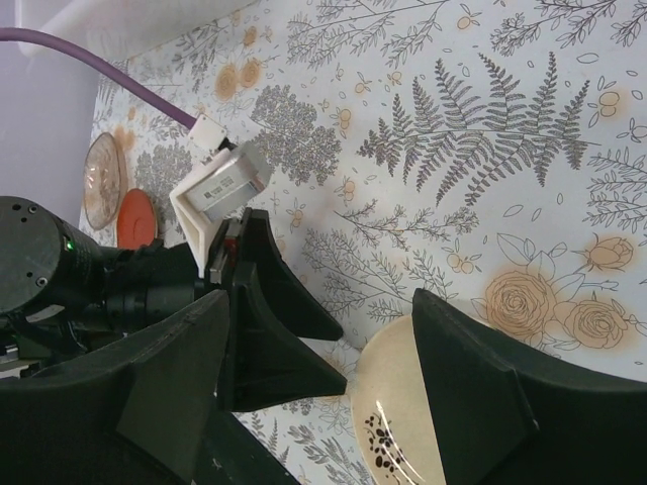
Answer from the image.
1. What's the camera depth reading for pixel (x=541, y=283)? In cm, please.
23.4 cm
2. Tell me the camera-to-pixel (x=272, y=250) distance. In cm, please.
29.3 cm
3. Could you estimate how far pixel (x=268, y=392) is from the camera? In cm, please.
26.0 cm
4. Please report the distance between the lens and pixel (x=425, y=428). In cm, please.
28.1 cm
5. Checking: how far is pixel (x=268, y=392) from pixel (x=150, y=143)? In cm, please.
42.6 cm
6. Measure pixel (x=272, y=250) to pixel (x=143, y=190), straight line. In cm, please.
31.5 cm
